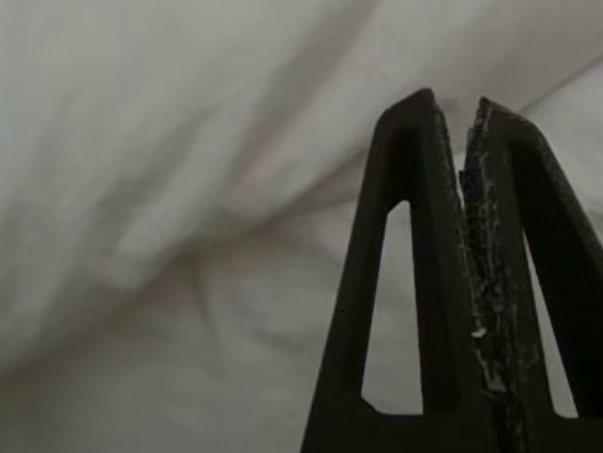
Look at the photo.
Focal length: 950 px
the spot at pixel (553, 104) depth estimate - 31.5 centimetres
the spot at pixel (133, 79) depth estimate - 28.1 centimetres
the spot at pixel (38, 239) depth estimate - 28.8 centimetres
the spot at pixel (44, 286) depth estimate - 29.7 centimetres
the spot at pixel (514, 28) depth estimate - 29.1 centimetres
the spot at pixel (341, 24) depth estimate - 28.4 centimetres
